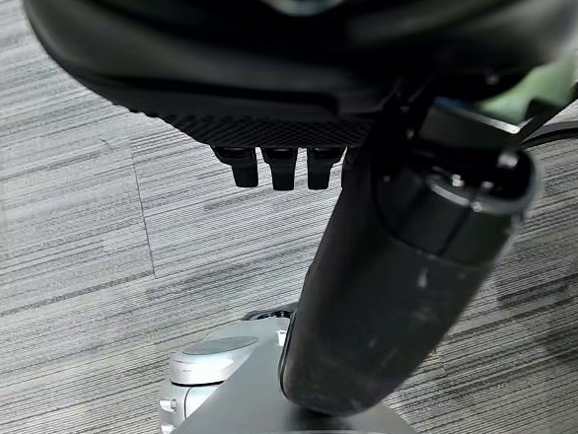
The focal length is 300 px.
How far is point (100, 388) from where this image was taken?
1.790 feet

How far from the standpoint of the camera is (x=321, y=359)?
0.241 ft

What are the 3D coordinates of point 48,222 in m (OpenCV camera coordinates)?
(-0.491, 0.012, 0.641)

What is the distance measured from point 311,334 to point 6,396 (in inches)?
30.32

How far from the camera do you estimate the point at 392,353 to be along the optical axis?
65mm

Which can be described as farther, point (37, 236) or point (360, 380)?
point (37, 236)

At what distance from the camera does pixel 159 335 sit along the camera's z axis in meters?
0.563

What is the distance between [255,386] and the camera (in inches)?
5.78

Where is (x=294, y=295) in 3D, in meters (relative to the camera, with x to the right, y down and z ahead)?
(0.011, 0.149, 0.564)

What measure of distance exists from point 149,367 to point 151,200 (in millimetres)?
320

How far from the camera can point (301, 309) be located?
7.8 centimetres

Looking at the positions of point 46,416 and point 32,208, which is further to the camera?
point 32,208

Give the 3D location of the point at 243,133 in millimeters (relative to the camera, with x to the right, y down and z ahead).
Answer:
(-12, -22, 80)

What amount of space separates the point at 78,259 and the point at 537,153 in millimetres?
963

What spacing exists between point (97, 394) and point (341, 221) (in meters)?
0.674

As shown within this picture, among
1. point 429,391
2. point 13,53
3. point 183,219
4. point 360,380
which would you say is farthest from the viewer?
point 13,53

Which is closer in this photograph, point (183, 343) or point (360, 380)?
point (360, 380)

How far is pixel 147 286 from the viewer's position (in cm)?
59.0

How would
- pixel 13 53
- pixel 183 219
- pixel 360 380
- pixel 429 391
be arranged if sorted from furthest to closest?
pixel 13 53, pixel 183 219, pixel 429 391, pixel 360 380

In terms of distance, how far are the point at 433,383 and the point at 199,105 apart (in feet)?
2.022

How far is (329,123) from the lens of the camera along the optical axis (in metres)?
0.069

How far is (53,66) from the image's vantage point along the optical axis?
74.6 centimetres

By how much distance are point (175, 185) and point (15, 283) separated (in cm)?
36.1
